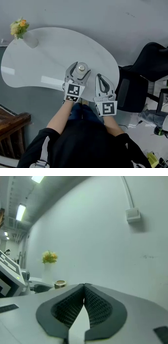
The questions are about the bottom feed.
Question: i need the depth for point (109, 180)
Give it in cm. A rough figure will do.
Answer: It's about 47 cm away.

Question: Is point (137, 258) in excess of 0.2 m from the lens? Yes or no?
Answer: Yes

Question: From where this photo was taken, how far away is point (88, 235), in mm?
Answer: 618 mm, roughly.

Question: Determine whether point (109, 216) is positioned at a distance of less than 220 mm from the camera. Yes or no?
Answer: No

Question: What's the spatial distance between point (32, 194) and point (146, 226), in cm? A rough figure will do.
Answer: Estimated: 252 cm.

